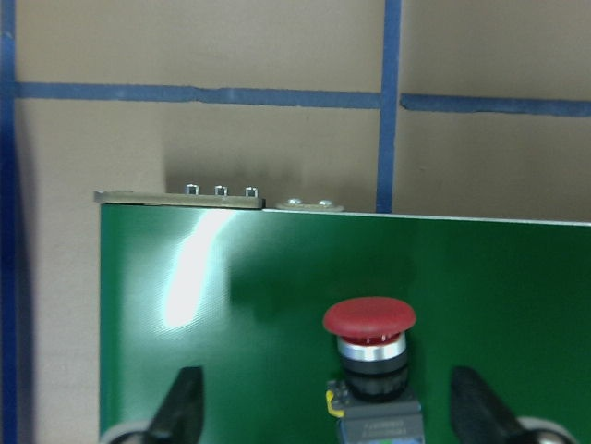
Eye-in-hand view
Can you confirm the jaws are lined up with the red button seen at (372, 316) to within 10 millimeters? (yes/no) no
